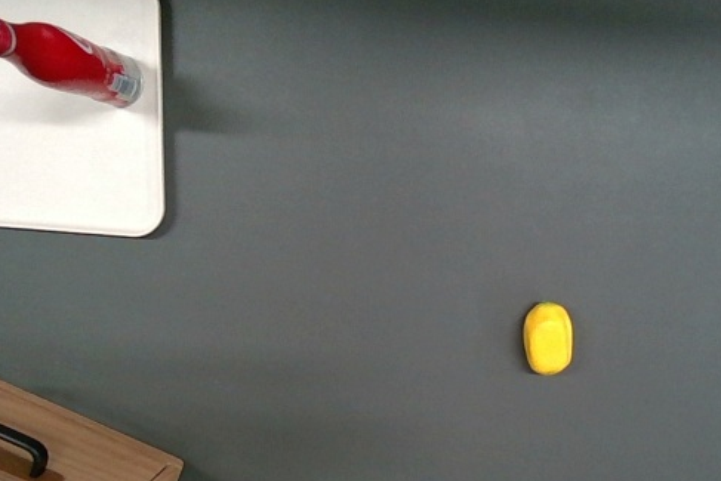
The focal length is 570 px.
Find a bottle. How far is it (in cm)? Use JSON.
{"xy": [59, 59], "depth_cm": 47.3}
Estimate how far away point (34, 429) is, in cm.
61.1
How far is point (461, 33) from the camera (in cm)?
57.6
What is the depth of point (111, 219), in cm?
61.7
